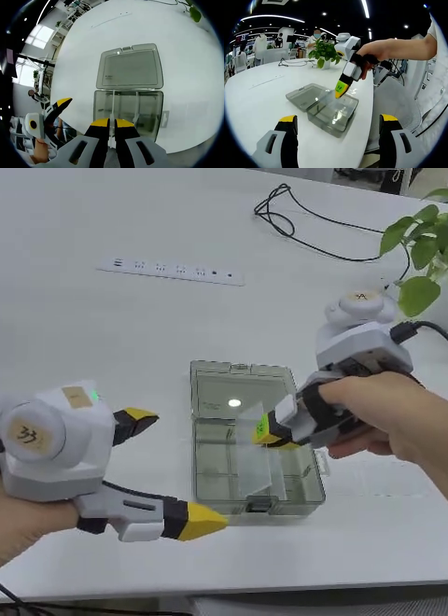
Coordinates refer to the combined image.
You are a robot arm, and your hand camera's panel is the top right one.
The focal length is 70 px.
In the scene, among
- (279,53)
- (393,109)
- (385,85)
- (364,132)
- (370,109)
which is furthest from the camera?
(279,53)

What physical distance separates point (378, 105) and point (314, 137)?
309 mm

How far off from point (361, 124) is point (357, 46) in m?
0.246

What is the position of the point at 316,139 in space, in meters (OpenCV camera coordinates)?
(-0.054, 0.143, 0.142)

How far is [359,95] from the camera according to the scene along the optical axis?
1.300ft

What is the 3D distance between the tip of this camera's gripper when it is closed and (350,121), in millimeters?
134

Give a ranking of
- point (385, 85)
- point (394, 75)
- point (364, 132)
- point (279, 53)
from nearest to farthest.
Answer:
point (364, 132) → point (385, 85) → point (279, 53) → point (394, 75)

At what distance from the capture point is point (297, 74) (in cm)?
48.9

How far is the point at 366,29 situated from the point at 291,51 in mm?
4132

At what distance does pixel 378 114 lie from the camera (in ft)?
0.842

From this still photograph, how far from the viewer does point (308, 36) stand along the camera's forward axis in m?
4.337

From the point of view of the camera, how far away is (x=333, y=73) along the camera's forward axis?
67.3 centimetres

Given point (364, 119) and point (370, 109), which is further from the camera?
point (370, 109)

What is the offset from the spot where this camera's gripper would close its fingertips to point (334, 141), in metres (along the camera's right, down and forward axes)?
(-0.012, 0.092, 0.031)

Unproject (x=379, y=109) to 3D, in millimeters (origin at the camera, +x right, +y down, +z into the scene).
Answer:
(189, 118, 282)

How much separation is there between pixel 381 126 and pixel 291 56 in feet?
10.058

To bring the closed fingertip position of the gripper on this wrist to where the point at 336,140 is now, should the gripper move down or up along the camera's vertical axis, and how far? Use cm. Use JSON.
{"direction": "down", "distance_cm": 9.1}

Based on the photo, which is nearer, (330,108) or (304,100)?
(304,100)

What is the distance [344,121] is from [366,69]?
0.594 ft

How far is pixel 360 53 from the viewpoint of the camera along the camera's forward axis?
0.550 feet

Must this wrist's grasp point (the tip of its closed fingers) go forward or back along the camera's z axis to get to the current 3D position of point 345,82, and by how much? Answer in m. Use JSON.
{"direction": "forward", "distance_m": 0.062}

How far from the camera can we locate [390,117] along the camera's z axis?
0.080 meters

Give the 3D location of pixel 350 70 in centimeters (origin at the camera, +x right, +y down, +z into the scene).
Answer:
(3.1, -3.1, 16.7)

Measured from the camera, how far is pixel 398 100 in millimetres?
223

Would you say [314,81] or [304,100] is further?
[314,81]

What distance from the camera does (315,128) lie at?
174 mm

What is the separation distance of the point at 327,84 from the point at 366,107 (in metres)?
0.252
